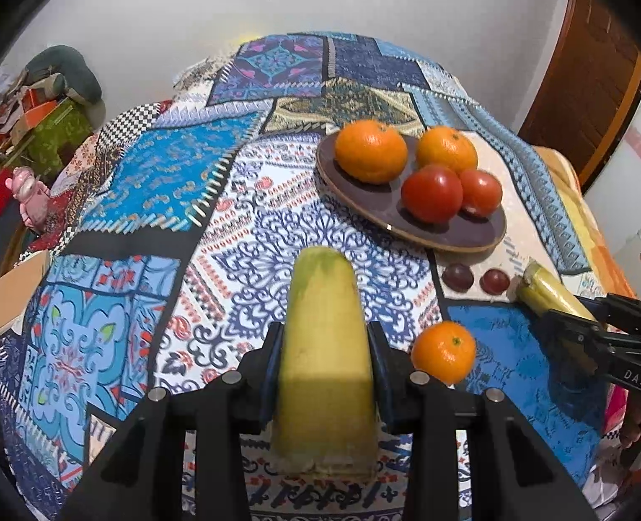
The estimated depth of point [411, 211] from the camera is 0.186 meters.
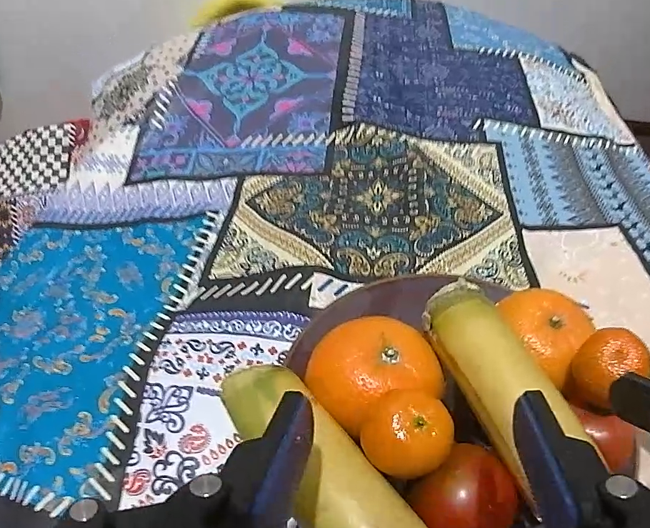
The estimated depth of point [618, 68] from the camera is 1.358 meters.
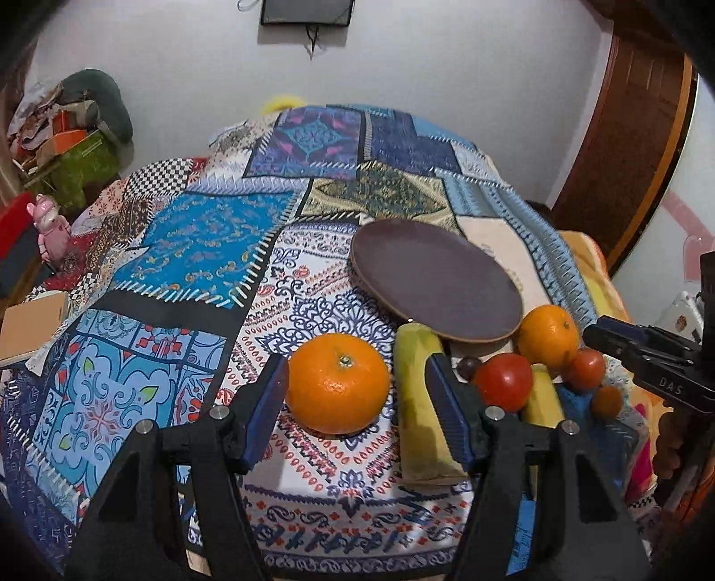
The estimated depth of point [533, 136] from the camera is 1.432 meters.
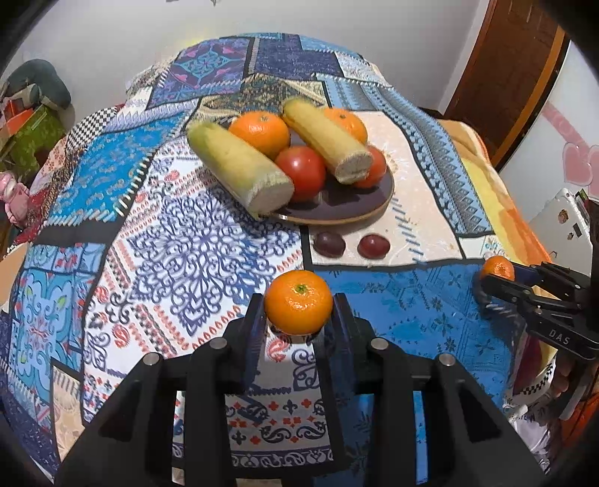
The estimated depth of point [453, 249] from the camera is 0.202 meters.
